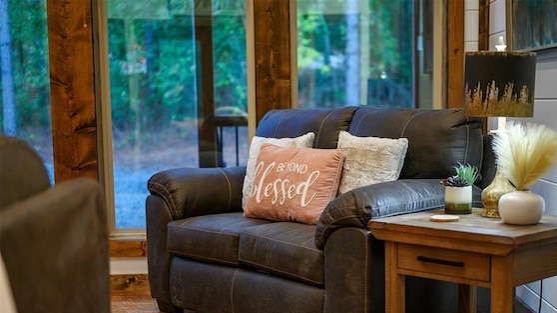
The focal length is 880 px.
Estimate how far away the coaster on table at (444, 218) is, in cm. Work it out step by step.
Edges: (430, 218), (459, 218)
Real size ~ 10.0 cm
Size in the image = 459 - 430 = 29 px
Depth = focal length * real size / size in the image = 880 * 10.0 / 29 = 303.4 cm
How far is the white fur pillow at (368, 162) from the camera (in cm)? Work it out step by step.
Edges: (336, 148), (408, 148)
Real size ~ 28.9 cm
Size in the image = 408 - 336 = 72 px
Depth = focal length * real size / size in the image = 880 * 28.9 / 72 = 353.2 cm
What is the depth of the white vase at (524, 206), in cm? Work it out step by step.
Edges: (498, 208), (545, 208)
Real size ~ 15.3 cm
Size in the image = 545 - 498 = 47 px
Depth = focal length * real size / size in the image = 880 * 15.3 / 47 = 286.5 cm
